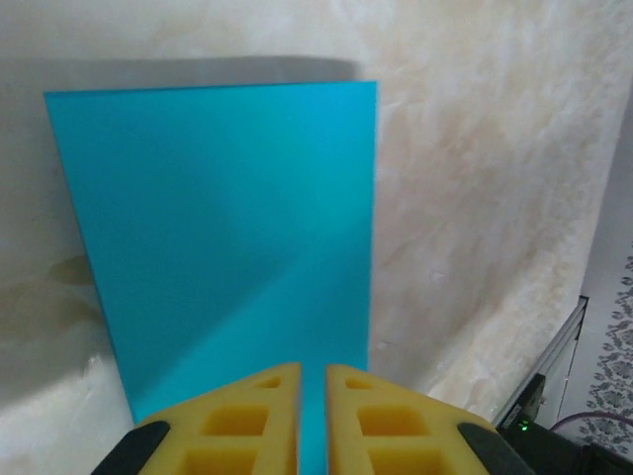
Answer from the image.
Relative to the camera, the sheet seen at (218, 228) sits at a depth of 9.9 cm.
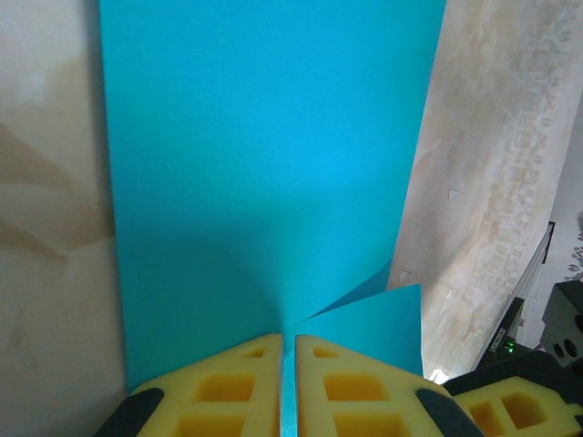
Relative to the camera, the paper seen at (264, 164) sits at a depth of 7.7 cm.
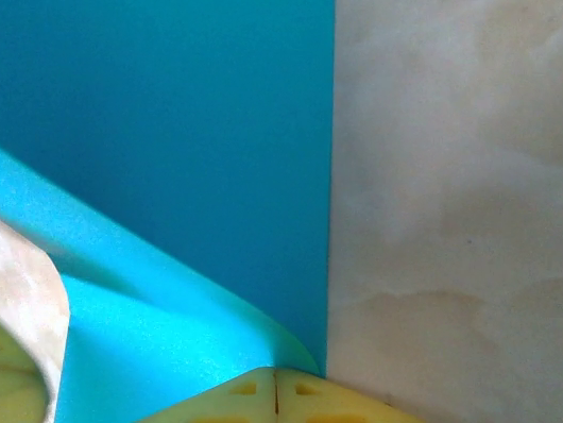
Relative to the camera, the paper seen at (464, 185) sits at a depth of 5.9 cm.
